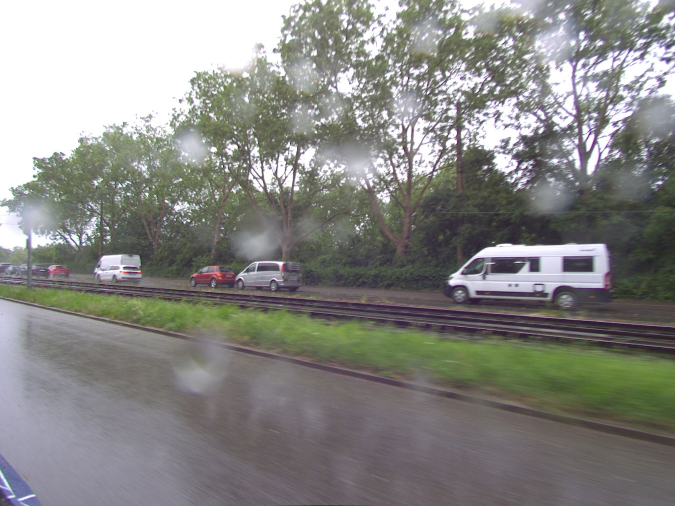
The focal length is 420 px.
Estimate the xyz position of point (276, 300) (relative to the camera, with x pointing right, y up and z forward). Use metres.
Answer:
(-2.41, -1.79, 16.38)

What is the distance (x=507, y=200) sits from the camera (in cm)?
2241

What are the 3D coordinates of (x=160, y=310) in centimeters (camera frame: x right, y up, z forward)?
(-417, -131, 981)

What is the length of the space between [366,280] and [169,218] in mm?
32485

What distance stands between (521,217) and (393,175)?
45.0 ft

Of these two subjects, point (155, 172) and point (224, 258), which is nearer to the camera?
point (224, 258)

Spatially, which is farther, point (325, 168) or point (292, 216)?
point (325, 168)

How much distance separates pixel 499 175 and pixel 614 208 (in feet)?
18.6

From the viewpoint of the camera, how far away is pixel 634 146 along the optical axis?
3048cm

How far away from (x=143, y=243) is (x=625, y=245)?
44.7 metres

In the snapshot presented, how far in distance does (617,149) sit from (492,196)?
59.8ft

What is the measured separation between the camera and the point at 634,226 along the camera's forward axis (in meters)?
20.5

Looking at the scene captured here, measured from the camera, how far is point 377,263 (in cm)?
2895

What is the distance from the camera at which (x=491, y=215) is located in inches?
977

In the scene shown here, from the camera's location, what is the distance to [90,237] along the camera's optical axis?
6437cm

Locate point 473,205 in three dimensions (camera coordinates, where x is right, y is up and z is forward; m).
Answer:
(8.50, 2.93, 26.70)

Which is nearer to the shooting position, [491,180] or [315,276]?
[491,180]

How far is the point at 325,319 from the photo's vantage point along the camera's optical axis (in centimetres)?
1105

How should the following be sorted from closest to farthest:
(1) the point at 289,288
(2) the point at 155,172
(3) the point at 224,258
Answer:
(1) the point at 289,288 → (3) the point at 224,258 → (2) the point at 155,172

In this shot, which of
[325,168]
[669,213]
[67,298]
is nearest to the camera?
[67,298]

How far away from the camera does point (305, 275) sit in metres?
31.7

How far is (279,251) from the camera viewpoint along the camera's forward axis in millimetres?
39560

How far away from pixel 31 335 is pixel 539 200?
79.2 feet
